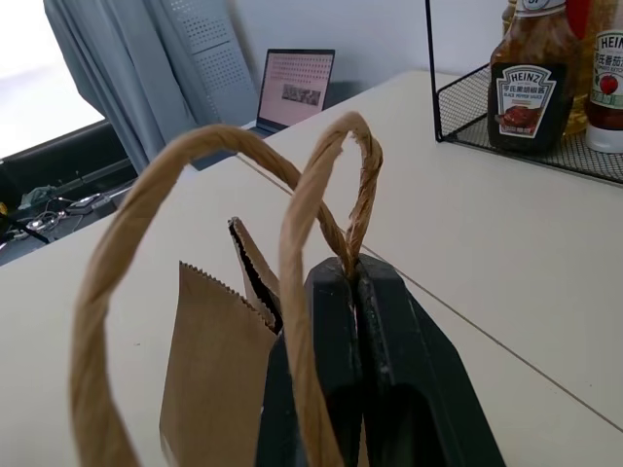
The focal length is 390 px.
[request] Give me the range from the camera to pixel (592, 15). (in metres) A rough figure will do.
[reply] Approx. 0.34 m.
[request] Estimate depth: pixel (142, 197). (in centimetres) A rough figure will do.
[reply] Approx. 7 cm.
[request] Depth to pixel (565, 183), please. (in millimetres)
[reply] Approx. 358 mm.
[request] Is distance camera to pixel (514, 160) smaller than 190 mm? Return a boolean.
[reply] False
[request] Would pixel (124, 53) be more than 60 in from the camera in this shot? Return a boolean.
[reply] False
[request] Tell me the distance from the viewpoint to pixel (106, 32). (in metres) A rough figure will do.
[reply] Approx. 1.16 m.
